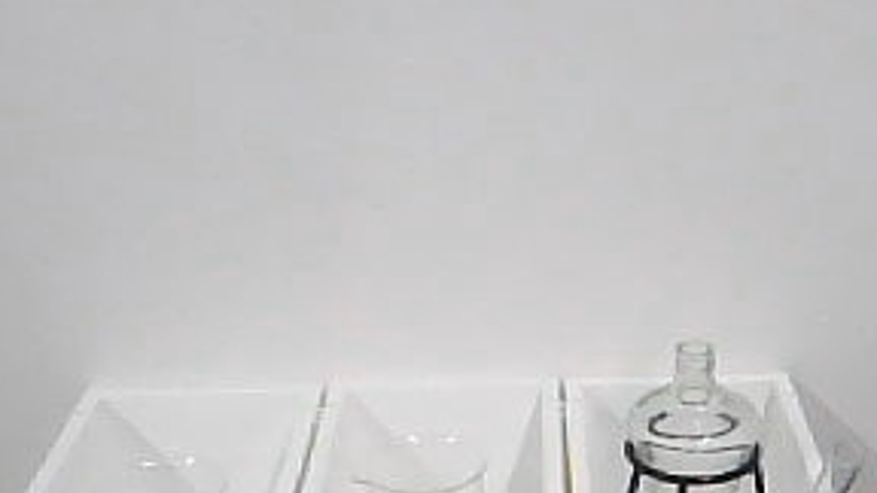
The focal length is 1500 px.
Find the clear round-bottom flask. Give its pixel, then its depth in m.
(689, 442), 0.902 m
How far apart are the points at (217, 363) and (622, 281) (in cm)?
27.4
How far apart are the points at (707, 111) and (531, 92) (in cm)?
11.2
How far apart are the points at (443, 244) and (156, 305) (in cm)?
19.1
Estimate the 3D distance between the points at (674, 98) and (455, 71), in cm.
13.8
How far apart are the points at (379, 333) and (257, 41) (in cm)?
20.1
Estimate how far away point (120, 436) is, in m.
0.99
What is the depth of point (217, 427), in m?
0.99
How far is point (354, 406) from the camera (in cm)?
100.0
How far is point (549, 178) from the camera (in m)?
0.96
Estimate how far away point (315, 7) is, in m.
0.91
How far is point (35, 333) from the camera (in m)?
0.98
